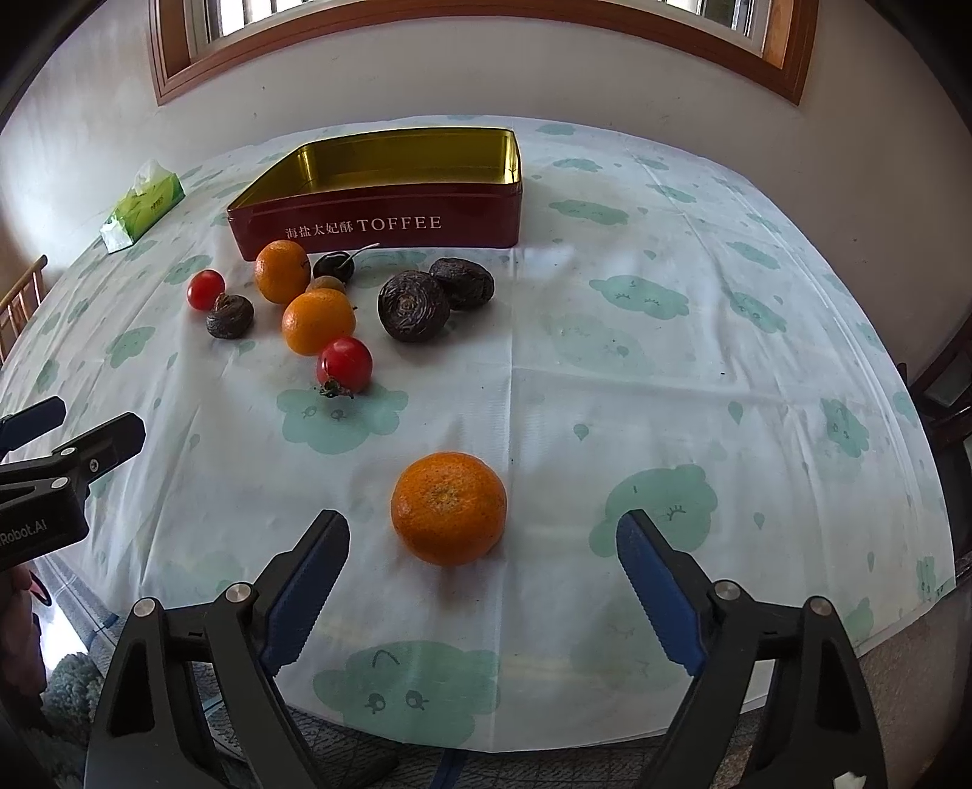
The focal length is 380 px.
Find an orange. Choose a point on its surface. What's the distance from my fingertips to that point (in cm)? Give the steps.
Where the fingertips would meet: pixel (487, 515), depth ≈ 12.9 cm
Orange: pixel (447, 499), depth ≈ 12.0 cm
Ahead = object depth - fingertip depth = 12.0 - 12.9 = -0.9 cm
Right of the fingertips ≈ -1.3 cm
Down from the fingertips ≈ -0.8 cm
Distance = √(ahead² + right² + down²) = √((-0.9)² + (-1.3)² + (-0.8)²) = 1.8 cm
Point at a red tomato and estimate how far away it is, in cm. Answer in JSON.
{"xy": [204, 289], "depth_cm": 20.3}
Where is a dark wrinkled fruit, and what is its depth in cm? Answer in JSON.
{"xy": [413, 305], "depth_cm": 18.0}
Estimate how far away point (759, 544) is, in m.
0.138
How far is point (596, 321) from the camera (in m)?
0.212
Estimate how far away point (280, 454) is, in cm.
15.8
